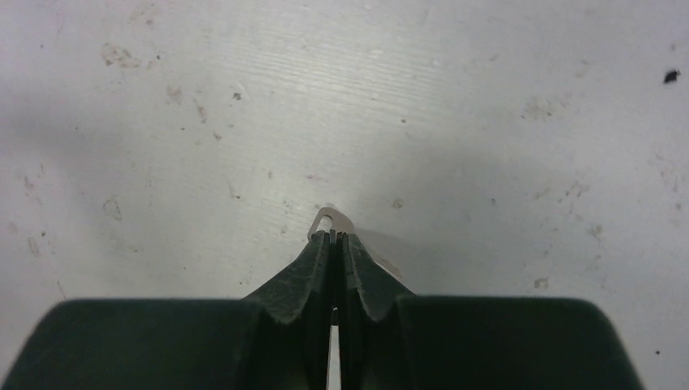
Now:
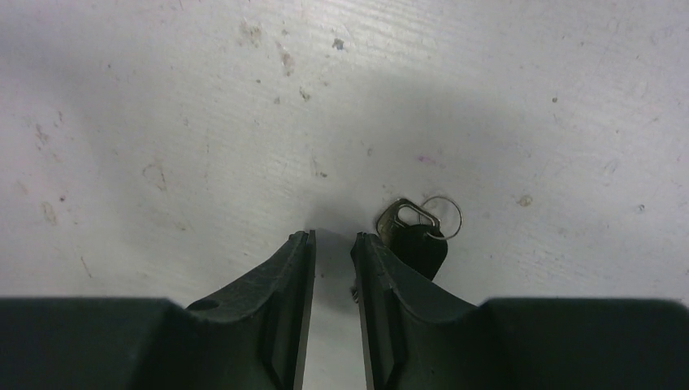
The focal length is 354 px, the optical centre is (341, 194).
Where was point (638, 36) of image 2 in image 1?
[454, 68]
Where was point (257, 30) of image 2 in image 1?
[179, 91]
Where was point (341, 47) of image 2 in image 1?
[239, 98]
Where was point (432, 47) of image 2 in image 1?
[304, 91]
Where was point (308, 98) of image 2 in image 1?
[219, 138]
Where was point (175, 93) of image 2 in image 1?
[123, 144]
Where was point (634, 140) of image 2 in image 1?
[472, 146]
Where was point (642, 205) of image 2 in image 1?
[493, 199]
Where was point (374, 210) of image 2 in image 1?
[281, 222]
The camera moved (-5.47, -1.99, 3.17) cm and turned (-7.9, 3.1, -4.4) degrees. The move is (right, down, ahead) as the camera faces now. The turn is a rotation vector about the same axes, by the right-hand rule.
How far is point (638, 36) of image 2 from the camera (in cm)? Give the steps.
In image 1: (454, 68)
Lens distortion: small
Corrected for the turn = (454, 68) rotated by (7.9, -3.1, 4.4) degrees = (451, 22)
Shift in x = 451 − 638 = -187 px
Pixels from centre = 451 − 341 = 110 px
Depth = (focal length × move right − pixels from centre × move ahead) ÷ shift = (354 × (-5.47) − 110 × 3.17) ÷ (-187) = (-1936.38 − 348.7) ÷ (-187) = -2285.08 ÷ (-187) = 12.2 cm
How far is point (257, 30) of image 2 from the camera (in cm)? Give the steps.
In image 1: (179, 91)
Lens distortion: small
Corrected for the turn = (179, 91) rotated by (7.9, -3.1, 4.4) degrees = (157, 18)
Shift in x = 157 − 257 = -100 px
Pixels from centre = 157 − 341 = -184 px
Depth = (focal length × move right − pixels from centre × move ahead) ÷ shift = (354 × (-5.47) − (-184) × 3.17) ÷ (-100) = (-1936.38 − (-583.28)) ÷ (-100) = -1353.1 ÷ (-100) = 13.5 cm
